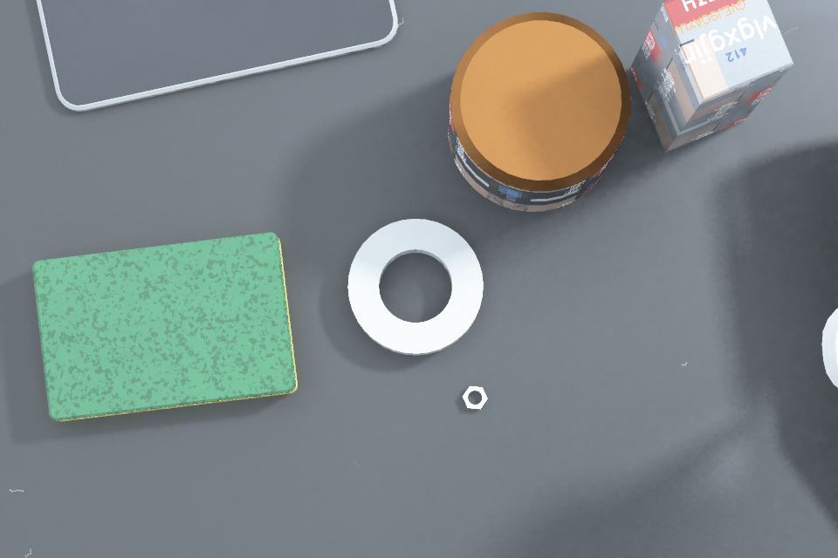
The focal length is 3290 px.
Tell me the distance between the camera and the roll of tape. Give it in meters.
1.43m
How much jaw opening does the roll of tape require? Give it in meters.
0.06m
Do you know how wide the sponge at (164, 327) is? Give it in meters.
0.07m
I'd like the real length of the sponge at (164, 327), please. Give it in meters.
0.11m
